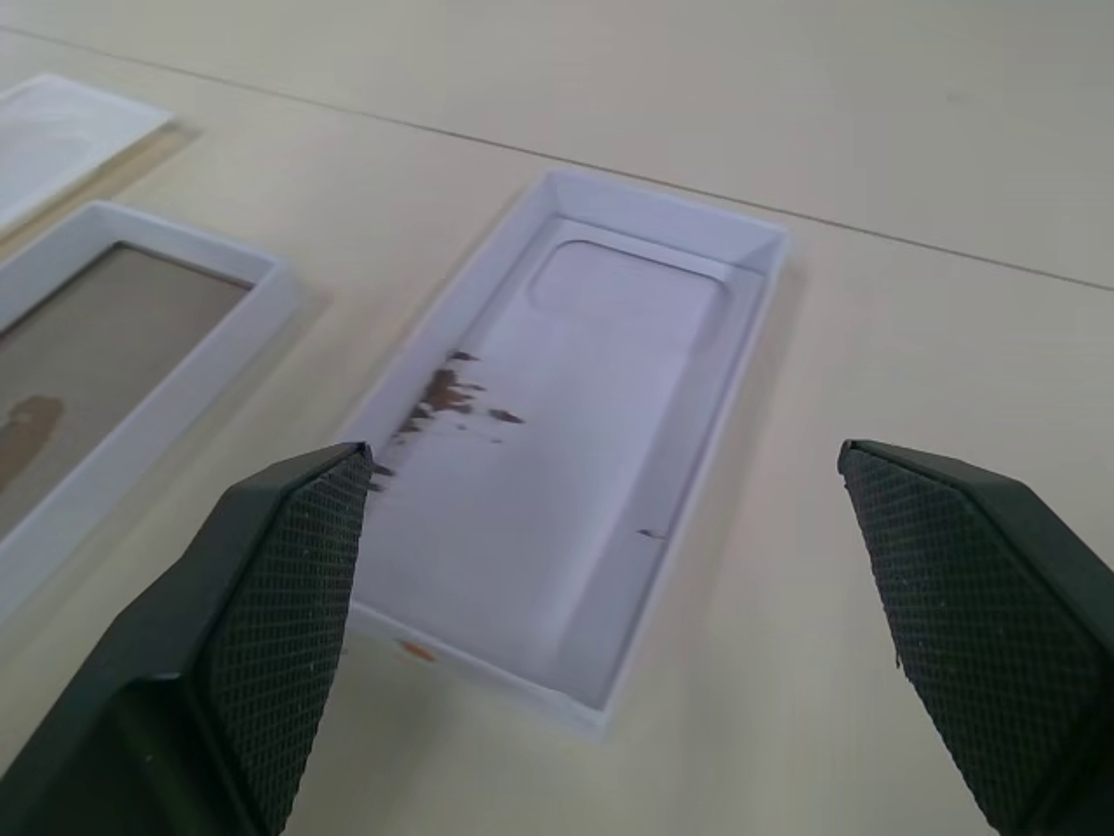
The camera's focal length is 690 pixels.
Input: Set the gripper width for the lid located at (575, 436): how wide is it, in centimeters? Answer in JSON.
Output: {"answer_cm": 10.4}
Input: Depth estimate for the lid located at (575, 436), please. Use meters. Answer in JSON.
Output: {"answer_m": 0.221}
